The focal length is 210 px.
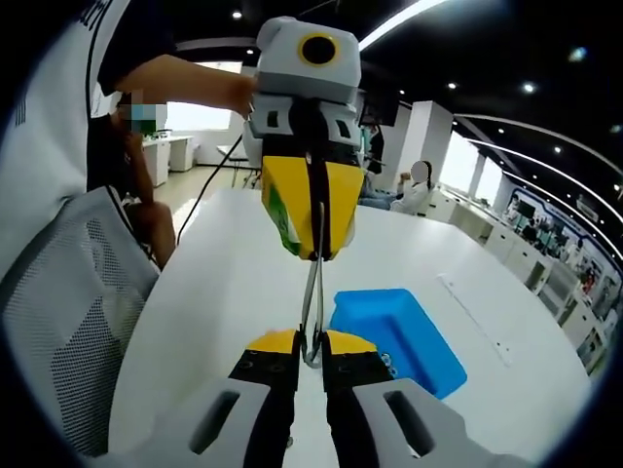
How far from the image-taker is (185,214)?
192.2 centimetres

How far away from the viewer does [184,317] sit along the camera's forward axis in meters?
0.21

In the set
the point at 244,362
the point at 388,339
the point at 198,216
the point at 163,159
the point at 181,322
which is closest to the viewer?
the point at 244,362

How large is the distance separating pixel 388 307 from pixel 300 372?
0.16 metres

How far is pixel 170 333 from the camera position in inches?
7.05

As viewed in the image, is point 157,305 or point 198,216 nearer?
point 157,305

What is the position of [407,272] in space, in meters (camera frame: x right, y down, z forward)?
(0.211, 0.076, 0.425)

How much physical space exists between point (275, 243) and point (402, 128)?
15.603 feet

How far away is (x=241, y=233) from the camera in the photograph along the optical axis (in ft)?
1.38

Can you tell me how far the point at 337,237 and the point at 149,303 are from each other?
27.0cm

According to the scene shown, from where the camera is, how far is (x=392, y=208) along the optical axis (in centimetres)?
206.0

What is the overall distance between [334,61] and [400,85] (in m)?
4.47

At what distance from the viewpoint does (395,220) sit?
0.74 metres

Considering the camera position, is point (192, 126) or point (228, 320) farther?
point (192, 126)

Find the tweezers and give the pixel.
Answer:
(313, 278)

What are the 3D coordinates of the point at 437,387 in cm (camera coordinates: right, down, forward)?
(15.4, 18.4, 17.0)

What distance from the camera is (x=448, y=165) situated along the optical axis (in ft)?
13.22

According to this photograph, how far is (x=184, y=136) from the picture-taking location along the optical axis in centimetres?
307.5
